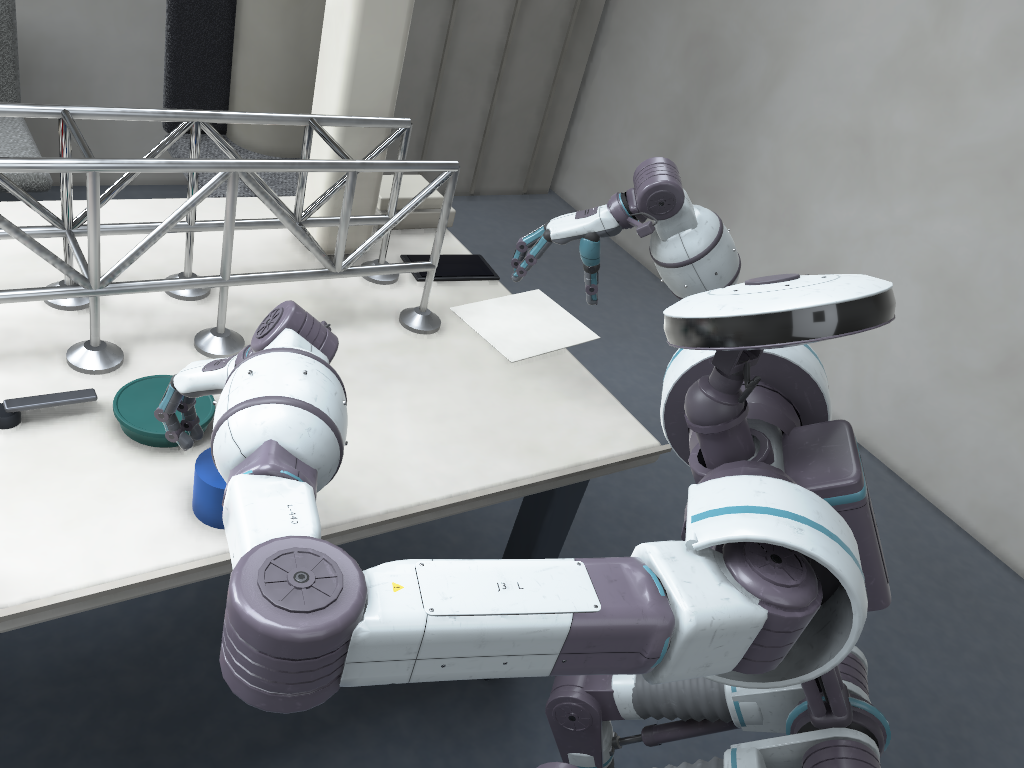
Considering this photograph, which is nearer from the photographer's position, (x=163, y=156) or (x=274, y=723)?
(x=274, y=723)

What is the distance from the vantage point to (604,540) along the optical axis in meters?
2.593

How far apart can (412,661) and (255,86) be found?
2.466 meters

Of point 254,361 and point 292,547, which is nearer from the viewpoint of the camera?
point 292,547

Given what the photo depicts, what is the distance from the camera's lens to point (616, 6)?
4.141 meters

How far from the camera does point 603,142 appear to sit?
434.1 cm

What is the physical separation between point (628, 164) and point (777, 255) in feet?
3.182

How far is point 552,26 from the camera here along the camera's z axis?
4040mm

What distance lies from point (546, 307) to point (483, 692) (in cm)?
91.3

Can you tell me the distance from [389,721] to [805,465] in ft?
4.110

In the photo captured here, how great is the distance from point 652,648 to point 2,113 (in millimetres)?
1283

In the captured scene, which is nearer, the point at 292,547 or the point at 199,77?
the point at 292,547

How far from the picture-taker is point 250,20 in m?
2.707

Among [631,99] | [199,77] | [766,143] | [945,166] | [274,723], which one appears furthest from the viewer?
[631,99]

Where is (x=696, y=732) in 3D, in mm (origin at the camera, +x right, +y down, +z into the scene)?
(314, 593, 1503)

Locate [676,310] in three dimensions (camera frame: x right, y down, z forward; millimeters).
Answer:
(180, -80, 965)

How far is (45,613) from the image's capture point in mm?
1138

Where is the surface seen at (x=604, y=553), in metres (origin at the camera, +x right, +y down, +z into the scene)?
(0.267, 0.489, 2.549)

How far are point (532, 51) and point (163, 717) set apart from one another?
10.687 ft

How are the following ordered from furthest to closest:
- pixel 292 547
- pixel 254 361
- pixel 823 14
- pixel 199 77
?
pixel 823 14 > pixel 199 77 > pixel 254 361 > pixel 292 547

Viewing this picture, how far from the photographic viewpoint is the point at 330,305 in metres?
1.856

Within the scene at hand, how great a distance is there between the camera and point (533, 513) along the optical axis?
1.861 meters

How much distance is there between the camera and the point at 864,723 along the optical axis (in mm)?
1270
